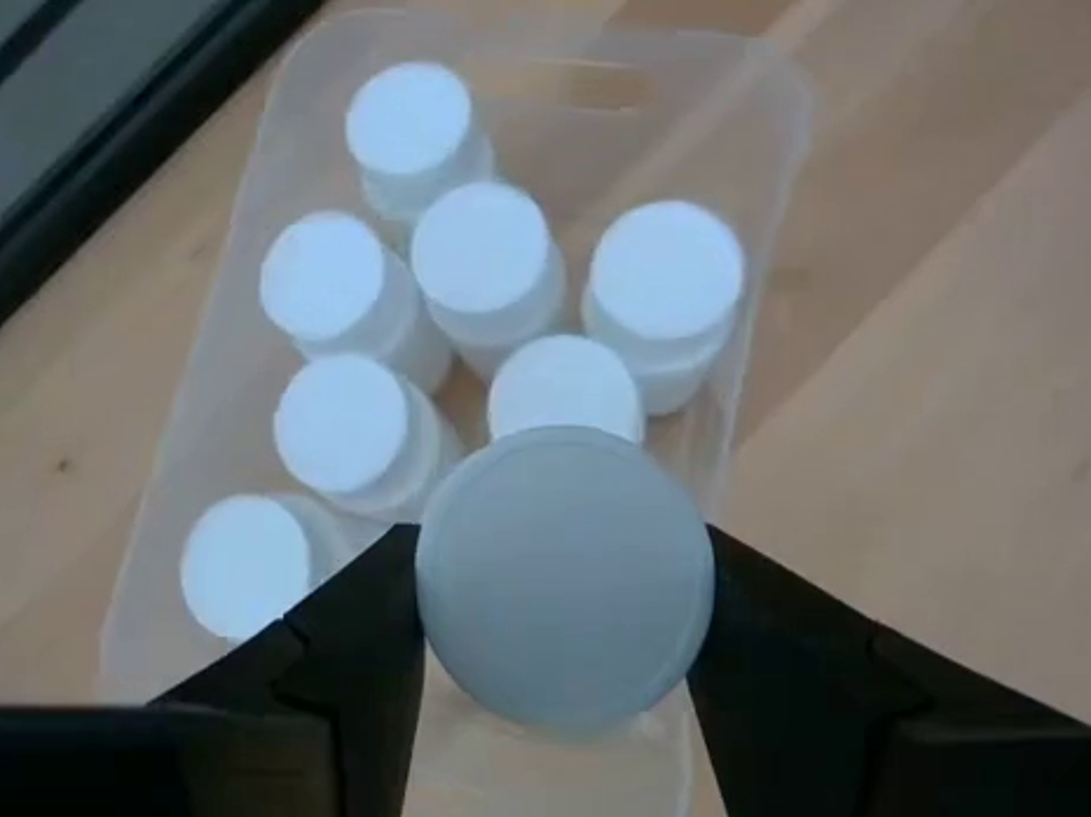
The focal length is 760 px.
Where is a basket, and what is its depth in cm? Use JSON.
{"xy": [762, 141], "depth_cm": 26.2}
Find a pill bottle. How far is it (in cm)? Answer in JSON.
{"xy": [563, 574], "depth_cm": 9.0}
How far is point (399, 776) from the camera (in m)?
0.087
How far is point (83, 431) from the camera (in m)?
0.287
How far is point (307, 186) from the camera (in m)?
0.291
